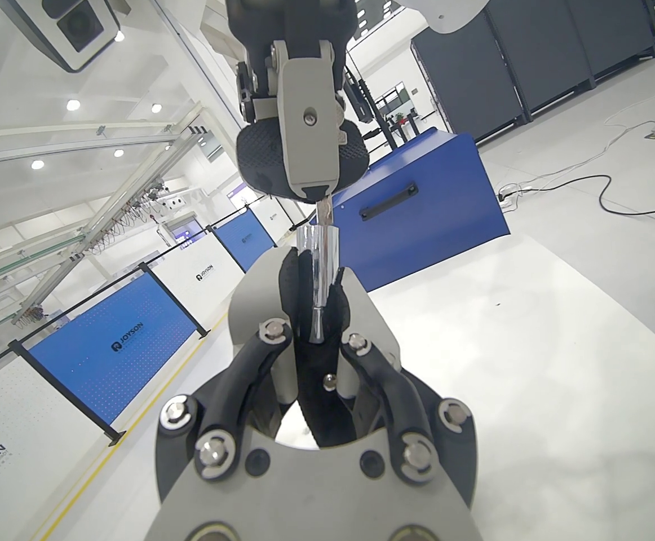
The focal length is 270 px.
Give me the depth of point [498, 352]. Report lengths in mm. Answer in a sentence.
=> The depth of point [498, 352] is 344 millimetres.
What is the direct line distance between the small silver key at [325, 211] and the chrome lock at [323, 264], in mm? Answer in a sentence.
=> From the small silver key at [325, 211] to the chrome lock at [323, 264] it is 25 millimetres.
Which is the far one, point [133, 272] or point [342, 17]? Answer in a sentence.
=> Depth comparison of point [133, 272] and point [342, 17]: the farther is point [133, 272].
